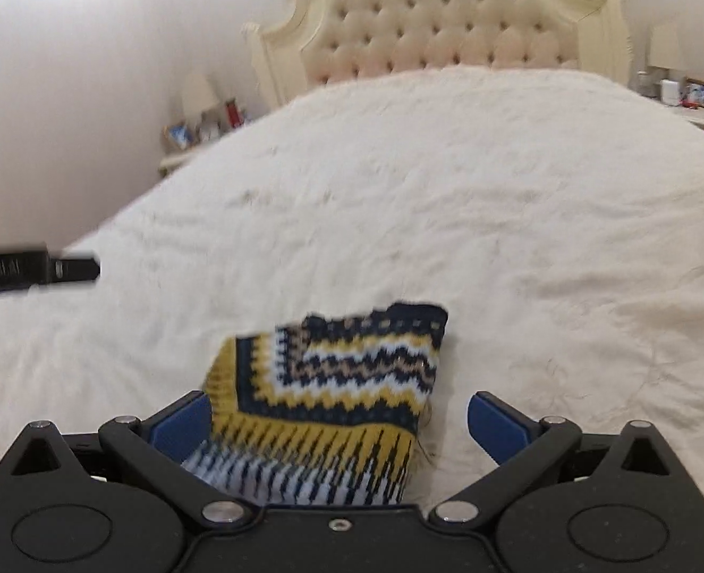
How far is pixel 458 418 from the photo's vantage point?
29.7cm

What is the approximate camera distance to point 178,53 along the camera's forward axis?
1.68 meters

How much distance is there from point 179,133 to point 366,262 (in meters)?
1.66

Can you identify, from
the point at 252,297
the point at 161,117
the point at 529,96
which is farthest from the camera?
the point at 161,117

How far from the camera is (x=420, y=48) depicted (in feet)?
4.73

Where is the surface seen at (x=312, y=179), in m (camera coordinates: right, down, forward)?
(-0.080, -0.218, 0.789)

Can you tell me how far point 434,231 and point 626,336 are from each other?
29.7cm

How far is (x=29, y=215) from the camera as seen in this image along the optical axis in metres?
1.17

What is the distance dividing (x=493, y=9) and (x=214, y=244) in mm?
1469

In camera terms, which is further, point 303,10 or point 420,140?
point 303,10

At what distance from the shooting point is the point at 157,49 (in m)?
1.58

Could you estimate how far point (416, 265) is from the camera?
19.33 inches

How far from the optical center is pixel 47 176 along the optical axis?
1.23 m

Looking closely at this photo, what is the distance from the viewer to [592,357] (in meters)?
0.31

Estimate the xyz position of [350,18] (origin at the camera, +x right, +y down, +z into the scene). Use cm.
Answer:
(-0.2, -114.8, 142.6)

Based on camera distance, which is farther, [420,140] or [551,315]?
[420,140]

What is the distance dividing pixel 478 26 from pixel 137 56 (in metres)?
1.56

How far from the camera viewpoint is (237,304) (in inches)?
19.31

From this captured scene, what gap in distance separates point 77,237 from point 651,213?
72.56 inches

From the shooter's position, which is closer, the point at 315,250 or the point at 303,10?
the point at 315,250

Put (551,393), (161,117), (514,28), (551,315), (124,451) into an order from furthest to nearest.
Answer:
(161,117)
(514,28)
(551,315)
(551,393)
(124,451)

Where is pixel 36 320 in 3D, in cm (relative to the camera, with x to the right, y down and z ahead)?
(-57.1, 5.0, 55.2)

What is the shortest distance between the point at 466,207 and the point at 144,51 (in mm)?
1862
